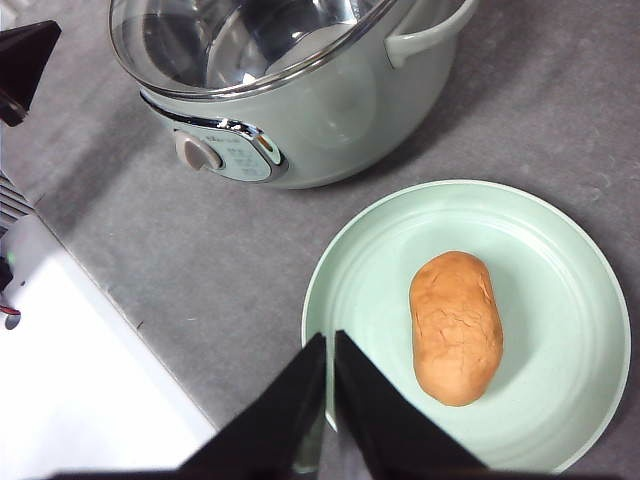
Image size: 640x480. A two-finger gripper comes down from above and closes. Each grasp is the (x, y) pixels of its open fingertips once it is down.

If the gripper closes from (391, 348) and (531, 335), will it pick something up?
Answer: Yes

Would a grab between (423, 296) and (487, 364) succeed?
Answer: No

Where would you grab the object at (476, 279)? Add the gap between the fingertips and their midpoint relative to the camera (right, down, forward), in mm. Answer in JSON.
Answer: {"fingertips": [[399, 330], [520, 327]], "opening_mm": 74, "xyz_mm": [82, 57, 288]}

